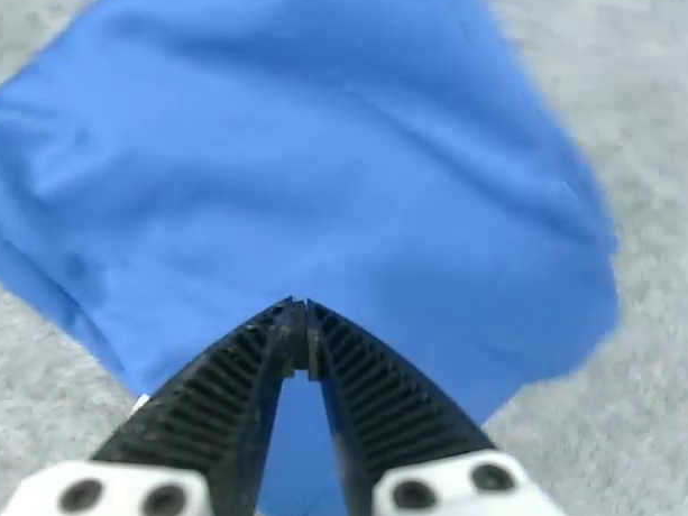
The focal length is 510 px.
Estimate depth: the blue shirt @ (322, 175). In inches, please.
6.9
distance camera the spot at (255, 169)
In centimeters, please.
17.1
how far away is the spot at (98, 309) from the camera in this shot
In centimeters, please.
17.9
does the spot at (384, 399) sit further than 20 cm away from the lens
No
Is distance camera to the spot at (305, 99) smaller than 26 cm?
Yes
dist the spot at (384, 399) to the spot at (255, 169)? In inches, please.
4.0
